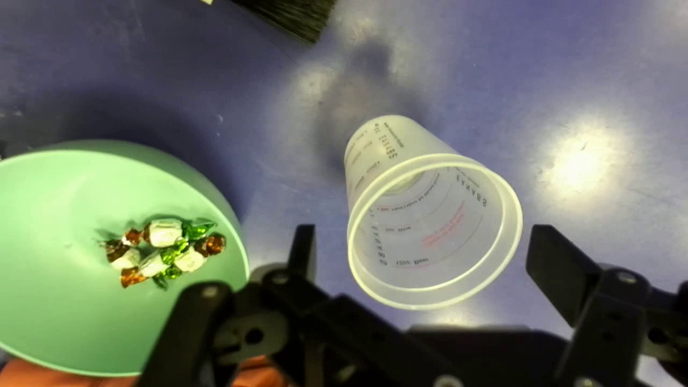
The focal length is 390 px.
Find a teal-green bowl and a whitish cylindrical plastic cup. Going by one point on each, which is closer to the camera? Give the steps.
Teal-green bowl: at (84, 187), depth ≈ 27.0 cm
Whitish cylindrical plastic cup: at (433, 231), depth ≈ 23.8 cm
Compare the depths: 23.8 < 27.0
Answer: whitish cylindrical plastic cup
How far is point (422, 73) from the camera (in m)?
0.269
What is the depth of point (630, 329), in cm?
8.7
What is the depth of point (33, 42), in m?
0.224
